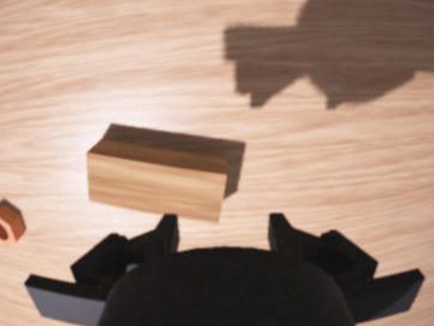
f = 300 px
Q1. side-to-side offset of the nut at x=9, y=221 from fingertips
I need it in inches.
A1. left 7.1 in

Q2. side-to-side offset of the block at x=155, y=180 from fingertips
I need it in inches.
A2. left 1.5 in

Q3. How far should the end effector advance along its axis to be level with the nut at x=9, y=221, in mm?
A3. 66 mm

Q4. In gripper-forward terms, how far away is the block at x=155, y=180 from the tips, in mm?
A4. 52 mm

